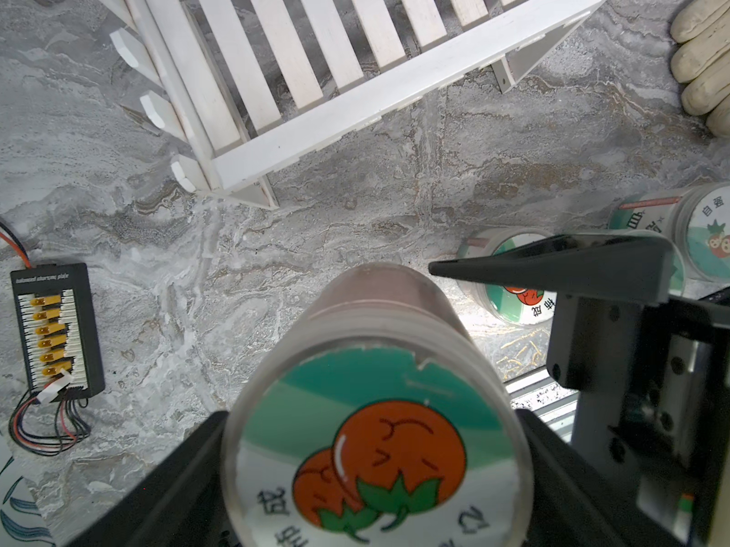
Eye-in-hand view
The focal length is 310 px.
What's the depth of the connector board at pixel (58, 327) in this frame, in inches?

13.3

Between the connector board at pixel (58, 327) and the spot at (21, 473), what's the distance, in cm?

18.2

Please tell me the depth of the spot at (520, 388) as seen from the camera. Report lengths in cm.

36.2

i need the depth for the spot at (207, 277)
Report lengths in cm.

35.1

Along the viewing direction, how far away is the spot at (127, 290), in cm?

35.3

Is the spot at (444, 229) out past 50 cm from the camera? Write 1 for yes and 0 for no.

0

